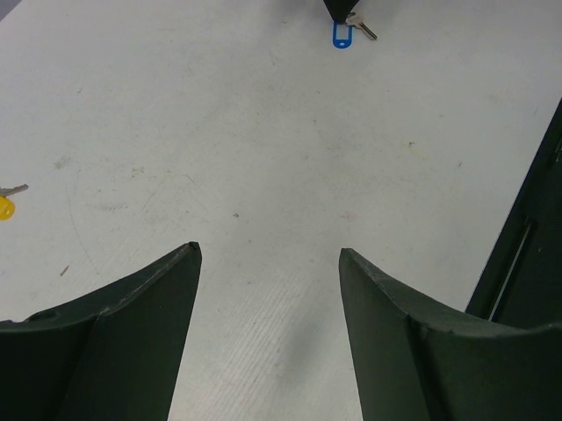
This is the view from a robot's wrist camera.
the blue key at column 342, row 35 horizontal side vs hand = right
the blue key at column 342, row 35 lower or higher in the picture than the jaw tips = higher
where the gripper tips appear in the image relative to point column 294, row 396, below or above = above
